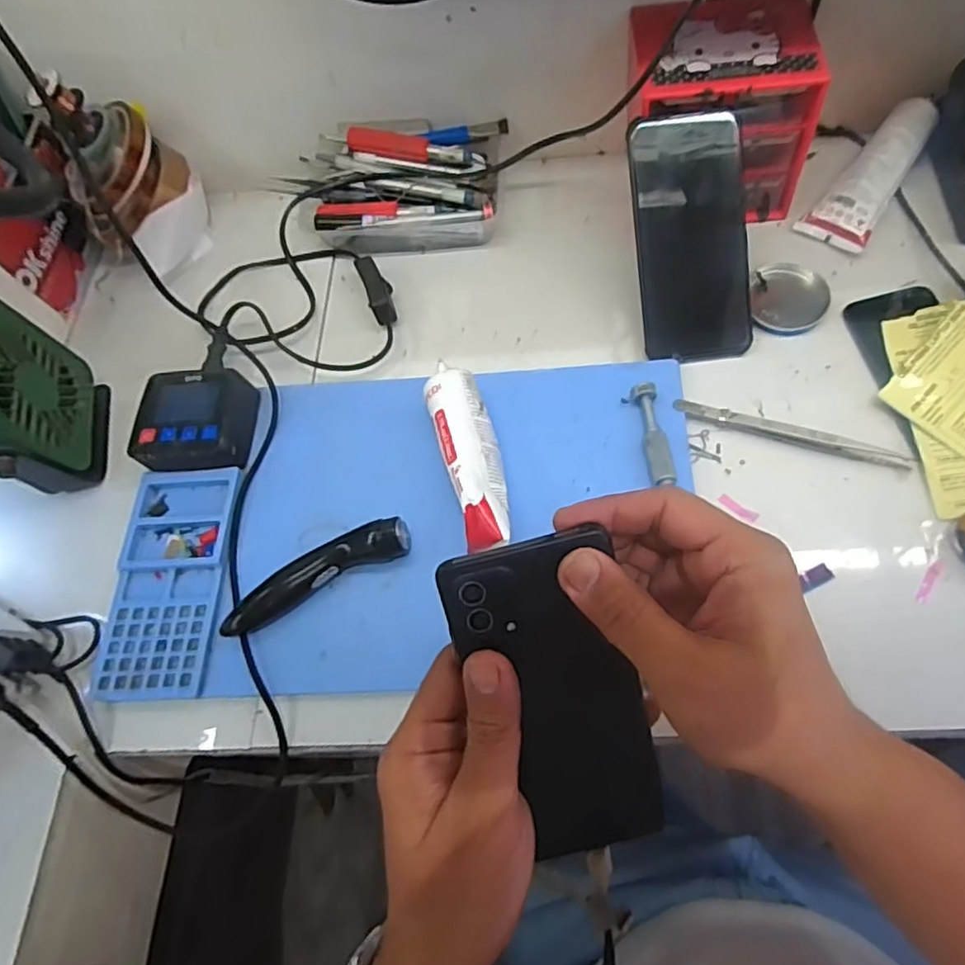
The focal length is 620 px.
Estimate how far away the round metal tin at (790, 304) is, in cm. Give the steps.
Edges: (749, 300), (830, 300)
Physical size parallel to the image plane: about 6.1 cm
Size in the image = 830 - 749 = 81 px
Depth = focal length * physical size / size in the image = 620 * 6.1 / 81 = 46.7 cm
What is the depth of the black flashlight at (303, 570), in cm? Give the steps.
Edges: (222, 623), (408, 528)
Physical size parallel to the image plane: about 13.2 cm
Size in the image = sqrt((408 - 222)^2 + (623 - 528)^2) = 209 px
Depth = focal length * physical size / size in the image = 620 * 13.2 / 209 = 39.2 cm
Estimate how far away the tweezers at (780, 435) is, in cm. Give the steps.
Edges: (674, 406), (913, 464)
Physical size parallel to the image plane: about 16.8 cm
Size in the image = sqrt((913 - 674)^2 + (464 - 406)^2) = 246 px
Depth = focal length * physical size / size in the image = 620 * 16.8 / 246 = 42.3 cm
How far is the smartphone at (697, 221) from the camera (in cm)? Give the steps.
Edges: (683, 115), (702, 360)
Physical size parallel to the image plane: about 17.5 cm
Size in the image = sqrt((702 - 683)^2 + (360 - 115)^2) = 246 px
Depth = focal length * physical size / size in the image = 620 * 17.5 / 246 = 44.1 cm
